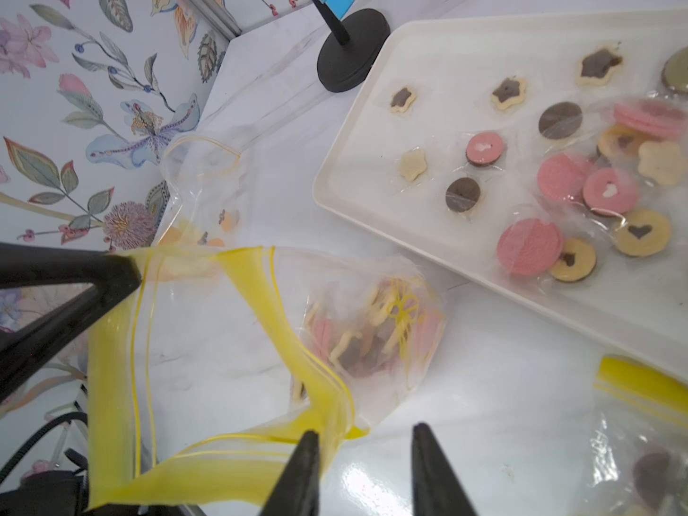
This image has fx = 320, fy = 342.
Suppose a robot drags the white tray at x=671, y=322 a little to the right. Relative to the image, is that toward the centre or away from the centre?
away from the centre
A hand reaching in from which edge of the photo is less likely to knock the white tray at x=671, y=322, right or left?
left
